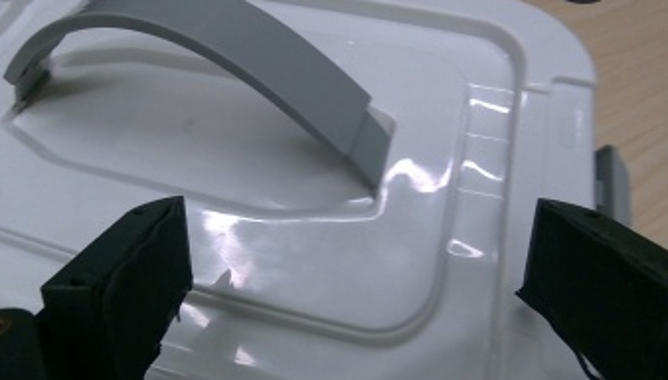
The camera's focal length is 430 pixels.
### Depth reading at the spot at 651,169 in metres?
0.278

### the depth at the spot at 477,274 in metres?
0.132

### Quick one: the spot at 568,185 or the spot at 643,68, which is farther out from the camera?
spot at 643,68

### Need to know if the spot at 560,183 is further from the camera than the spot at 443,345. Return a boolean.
True

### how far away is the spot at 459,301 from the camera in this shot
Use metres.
0.124

